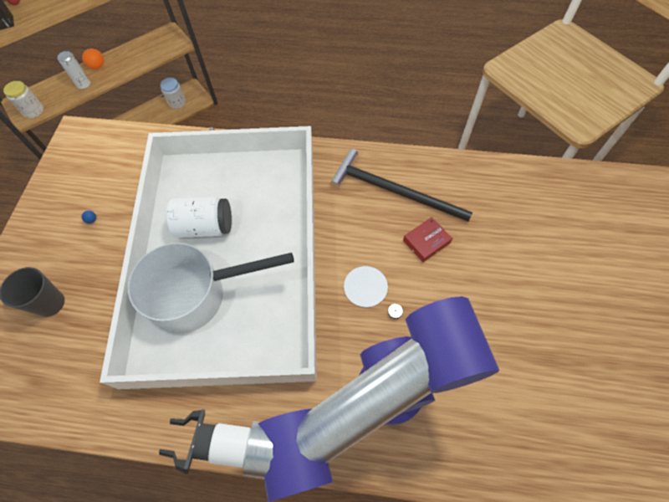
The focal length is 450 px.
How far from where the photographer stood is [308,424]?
66.4cm

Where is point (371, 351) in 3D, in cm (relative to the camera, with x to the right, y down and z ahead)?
(6.3, 17.1, 75.4)

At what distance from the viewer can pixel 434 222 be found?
102.5 cm

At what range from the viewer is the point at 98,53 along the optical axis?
5.615 feet

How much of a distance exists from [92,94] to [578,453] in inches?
74.43

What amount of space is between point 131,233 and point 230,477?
2.766 feet

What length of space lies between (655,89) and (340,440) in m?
1.514

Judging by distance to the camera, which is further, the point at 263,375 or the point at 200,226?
the point at 200,226

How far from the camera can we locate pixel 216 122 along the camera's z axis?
2022 millimetres

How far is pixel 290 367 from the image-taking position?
0.906 meters

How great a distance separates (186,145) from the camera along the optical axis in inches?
44.56

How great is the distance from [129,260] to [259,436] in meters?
0.497

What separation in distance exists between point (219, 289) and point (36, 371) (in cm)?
40.6

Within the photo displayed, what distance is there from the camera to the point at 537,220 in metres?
1.051

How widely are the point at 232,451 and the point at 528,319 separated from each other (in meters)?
0.647

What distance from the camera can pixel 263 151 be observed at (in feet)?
3.801

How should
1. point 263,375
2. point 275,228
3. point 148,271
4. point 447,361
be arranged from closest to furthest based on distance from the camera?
point 447,361
point 263,375
point 148,271
point 275,228

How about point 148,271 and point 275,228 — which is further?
point 275,228

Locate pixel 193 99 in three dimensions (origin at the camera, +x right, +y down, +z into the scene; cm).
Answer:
(-65.6, -70.2, 207.4)

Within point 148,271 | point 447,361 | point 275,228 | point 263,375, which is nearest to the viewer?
point 447,361

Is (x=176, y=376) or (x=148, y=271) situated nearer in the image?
(x=176, y=376)

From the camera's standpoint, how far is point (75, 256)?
3.400 feet

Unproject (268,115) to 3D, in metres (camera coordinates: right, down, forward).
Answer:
(-0.303, -0.616, 2.033)
